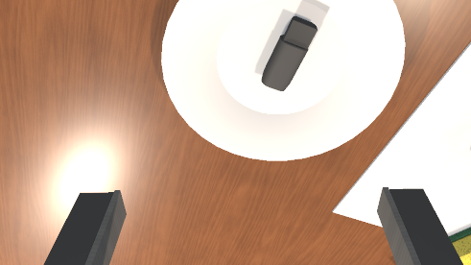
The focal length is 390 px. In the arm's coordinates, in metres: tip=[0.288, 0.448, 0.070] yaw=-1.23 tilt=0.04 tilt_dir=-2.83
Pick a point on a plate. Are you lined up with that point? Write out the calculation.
Plate: at (246, 34)
Where the gripper would land: (249, 35)
Offset right in the image: about -0.003 m
Offset up in the image: about 0.001 m
Image right, in the arm's axes = (cos(yaw), sin(yaw)) = (cos(-1.23), sin(-1.23)) = (0.334, -0.942)
Image up, in the arm's axes = (-sin(yaw), cos(yaw)) = (0.942, 0.334)
Move = offset right * image right + offset up * image up = -0.003 * (0.334, -0.942) + 0.001 * (0.942, 0.334) = (0.000, 0.003) m
New position = tip + move = (0.288, 0.448) + (0.000, 0.003) = (0.288, 0.451) m
Distance to move = sqrt(0.000^2 + 0.003^2) = 0.003 m
Lined up (within 0.02 m)? 0.003 < 0.02, so yes
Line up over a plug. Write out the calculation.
Plug: at (289, 54)
Where the gripper would land: (249, 35)
Offset right in the image: about 0.024 m
Offset up in the image: about -0.006 m
Image right, in the arm's axes = (cos(yaw), sin(yaw)) = (cos(-1.23), sin(-1.23)) = (0.334, -0.942)
Image up, in the arm's axes = (-sin(yaw), cos(yaw)) = (0.942, 0.334)
Move = offset right * image right + offset up * image up = 0.024 * (0.334, -0.942) + (-0.006) * (0.942, 0.334) = (0.002, -0.025) m
New position = tip + move = (0.288, 0.448) + (0.002, -0.025) = (0.290, 0.423) m
Distance to move = sqrt(0.002^2 + (-0.025)^2) = 0.025 m
Lined up to begin with (within 0.02 m)? 0.025 >= 0.02, so no
